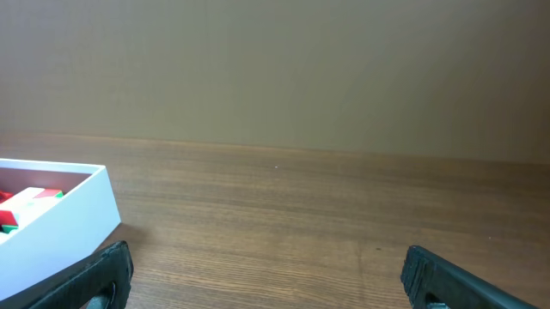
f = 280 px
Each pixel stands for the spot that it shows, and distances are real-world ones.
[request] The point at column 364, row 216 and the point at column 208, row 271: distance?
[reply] Approximately 23.7 centimetres.
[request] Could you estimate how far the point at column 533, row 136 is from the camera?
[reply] Approximately 55.9 centimetres.
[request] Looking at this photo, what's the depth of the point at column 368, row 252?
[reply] Approximately 35.2 centimetres.
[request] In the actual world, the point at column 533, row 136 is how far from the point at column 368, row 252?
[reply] Approximately 48.5 centimetres.
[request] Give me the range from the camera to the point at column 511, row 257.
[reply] Approximately 34.7 centimetres.
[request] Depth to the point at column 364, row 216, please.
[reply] Approximately 41.7 centimetres.
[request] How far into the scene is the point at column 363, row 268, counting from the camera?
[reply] Approximately 32.9 centimetres.
